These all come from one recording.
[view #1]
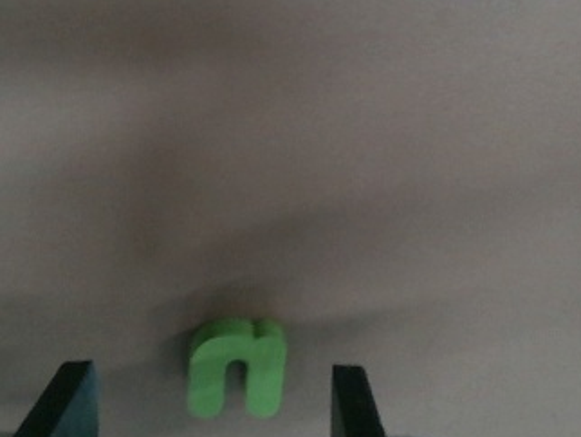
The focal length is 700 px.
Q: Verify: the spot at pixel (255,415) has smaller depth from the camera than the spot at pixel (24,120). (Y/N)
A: N.
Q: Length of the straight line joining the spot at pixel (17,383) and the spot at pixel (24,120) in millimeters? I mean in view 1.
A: 68
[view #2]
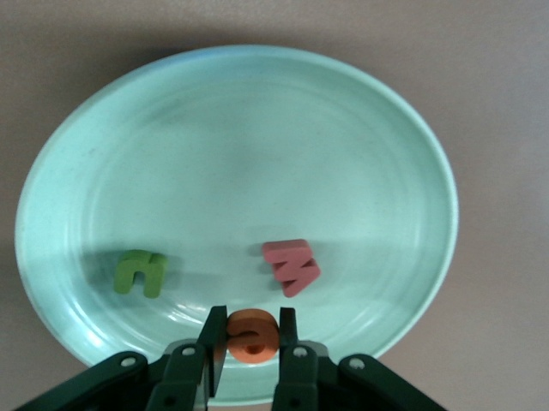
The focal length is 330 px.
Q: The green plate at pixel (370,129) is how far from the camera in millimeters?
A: 148
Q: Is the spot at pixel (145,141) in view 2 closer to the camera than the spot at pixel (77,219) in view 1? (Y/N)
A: Y.
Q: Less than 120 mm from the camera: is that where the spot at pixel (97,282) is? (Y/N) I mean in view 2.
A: N.
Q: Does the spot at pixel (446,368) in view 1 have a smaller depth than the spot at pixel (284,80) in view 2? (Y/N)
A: N.
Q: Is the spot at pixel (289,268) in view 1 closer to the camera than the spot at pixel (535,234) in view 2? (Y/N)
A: Y.
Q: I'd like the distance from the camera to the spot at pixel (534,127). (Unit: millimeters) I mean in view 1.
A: 170
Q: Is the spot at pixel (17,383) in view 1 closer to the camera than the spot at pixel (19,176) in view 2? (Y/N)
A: N.
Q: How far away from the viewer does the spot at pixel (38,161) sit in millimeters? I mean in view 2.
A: 117
